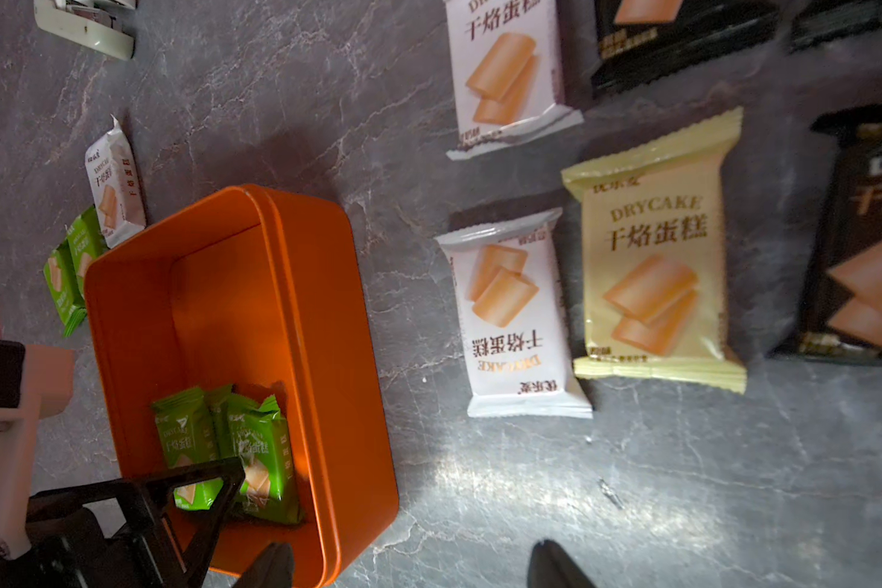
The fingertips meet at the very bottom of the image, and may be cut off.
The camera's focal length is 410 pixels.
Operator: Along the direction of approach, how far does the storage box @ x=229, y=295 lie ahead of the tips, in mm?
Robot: 206 millimeters
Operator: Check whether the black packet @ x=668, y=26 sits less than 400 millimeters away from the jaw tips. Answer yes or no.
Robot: yes
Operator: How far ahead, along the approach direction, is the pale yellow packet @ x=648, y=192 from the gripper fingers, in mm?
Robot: 89 millimeters
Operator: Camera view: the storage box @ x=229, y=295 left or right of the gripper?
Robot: left
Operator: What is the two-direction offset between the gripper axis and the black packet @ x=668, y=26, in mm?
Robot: right 87 millimeters, up 114 millimeters
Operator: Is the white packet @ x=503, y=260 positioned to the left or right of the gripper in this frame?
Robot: right
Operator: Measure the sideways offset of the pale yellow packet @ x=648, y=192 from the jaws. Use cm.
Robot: right 8.5 centimeters
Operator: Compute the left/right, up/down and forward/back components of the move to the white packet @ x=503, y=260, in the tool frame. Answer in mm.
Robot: right 41 millimeters, up 38 millimeters, forward 107 millimeters
